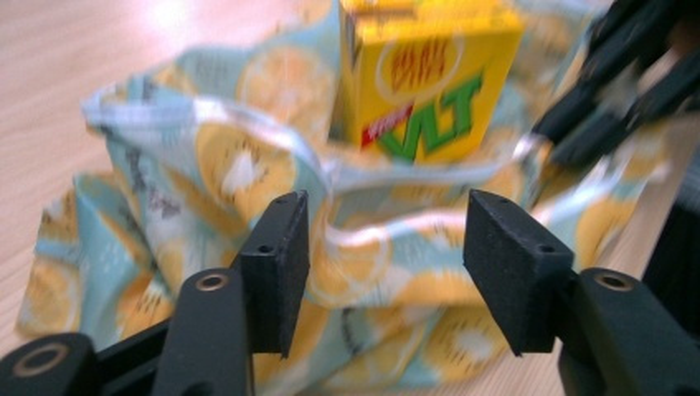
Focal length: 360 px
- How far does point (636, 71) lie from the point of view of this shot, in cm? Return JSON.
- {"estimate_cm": 19.4}
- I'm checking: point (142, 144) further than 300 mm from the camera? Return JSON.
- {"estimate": false}
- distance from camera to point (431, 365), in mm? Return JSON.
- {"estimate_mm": 149}
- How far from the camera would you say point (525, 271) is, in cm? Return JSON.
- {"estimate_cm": 7.2}
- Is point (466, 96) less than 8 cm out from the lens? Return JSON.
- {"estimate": false}
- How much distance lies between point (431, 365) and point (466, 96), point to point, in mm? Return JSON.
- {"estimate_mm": 115}
